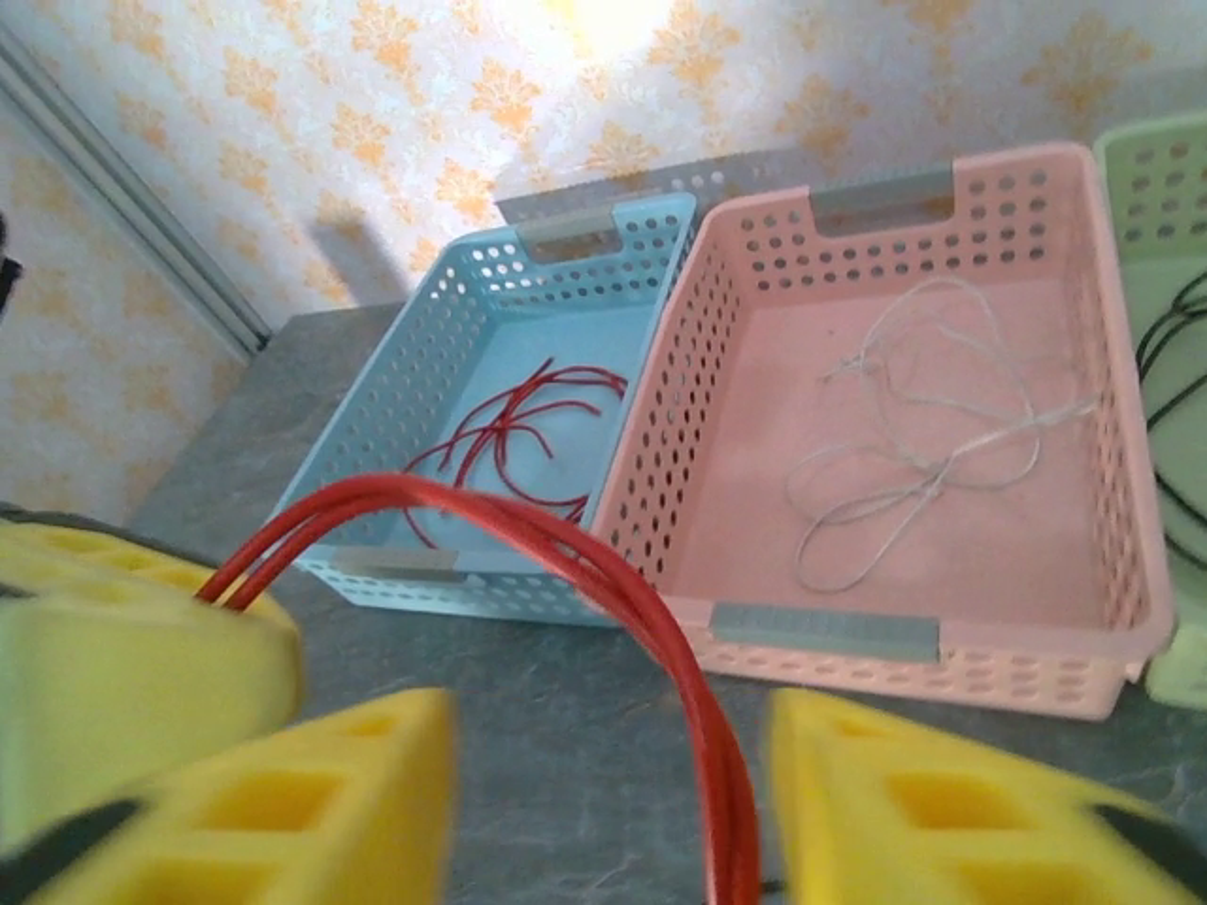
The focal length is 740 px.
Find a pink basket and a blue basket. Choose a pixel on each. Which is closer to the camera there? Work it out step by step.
Pink basket: pixel (1021, 598), depth ≈ 31.9 cm
Blue basket: pixel (572, 291), depth ≈ 57.4 cm
Depths: 31.9 < 57.4
Closer to the camera: pink basket
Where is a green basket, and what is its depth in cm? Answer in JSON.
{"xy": [1155, 159], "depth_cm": 38.0}
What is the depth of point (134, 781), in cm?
10.1
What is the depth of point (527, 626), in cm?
41.2
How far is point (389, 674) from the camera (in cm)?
42.5
